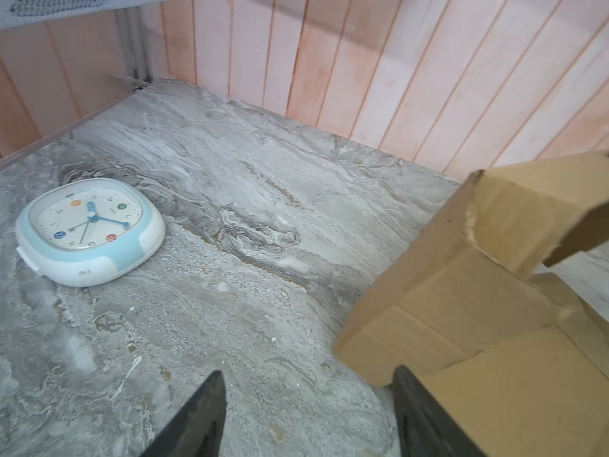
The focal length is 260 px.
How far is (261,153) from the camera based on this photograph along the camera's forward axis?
417 mm

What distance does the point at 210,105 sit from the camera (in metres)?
0.475

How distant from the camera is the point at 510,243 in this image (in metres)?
0.128

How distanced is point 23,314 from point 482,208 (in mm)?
332

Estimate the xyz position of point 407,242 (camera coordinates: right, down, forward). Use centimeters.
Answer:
(14.8, 2.0, 36.6)

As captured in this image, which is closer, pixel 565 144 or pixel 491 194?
pixel 491 194

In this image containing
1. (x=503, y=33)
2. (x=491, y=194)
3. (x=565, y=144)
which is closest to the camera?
(x=491, y=194)

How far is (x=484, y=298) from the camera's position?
126 mm

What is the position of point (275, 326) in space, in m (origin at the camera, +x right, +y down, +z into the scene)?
(-0.028, 0.088, 0.243)

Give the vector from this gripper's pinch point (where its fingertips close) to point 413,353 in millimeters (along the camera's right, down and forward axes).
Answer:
(74, 27, 80)

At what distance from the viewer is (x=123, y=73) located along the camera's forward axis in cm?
49.0

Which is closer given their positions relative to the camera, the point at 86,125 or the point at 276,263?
the point at 276,263

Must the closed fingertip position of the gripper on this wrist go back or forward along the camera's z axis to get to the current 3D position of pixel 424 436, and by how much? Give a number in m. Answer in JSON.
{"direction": "back", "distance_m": 0.026}

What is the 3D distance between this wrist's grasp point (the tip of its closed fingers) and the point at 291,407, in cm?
13.8

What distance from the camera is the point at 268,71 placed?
1.592 feet

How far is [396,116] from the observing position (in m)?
0.493

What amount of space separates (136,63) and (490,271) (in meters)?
0.627

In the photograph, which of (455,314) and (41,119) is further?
(41,119)

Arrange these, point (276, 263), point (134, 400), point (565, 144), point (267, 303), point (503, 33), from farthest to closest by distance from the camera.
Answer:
point (565, 144) → point (503, 33) → point (276, 263) → point (267, 303) → point (134, 400)

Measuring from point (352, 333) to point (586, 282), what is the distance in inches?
18.90

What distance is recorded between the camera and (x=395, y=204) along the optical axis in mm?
420

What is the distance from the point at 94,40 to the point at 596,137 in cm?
86.6

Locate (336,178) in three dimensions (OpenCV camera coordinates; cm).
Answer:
(5.3, -7.6, 42.5)

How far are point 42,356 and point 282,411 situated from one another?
182 mm

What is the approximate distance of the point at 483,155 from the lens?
0.506m

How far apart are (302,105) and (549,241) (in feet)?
1.550

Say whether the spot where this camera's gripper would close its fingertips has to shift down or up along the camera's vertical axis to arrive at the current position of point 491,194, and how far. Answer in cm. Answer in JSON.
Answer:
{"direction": "up", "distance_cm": 7.0}
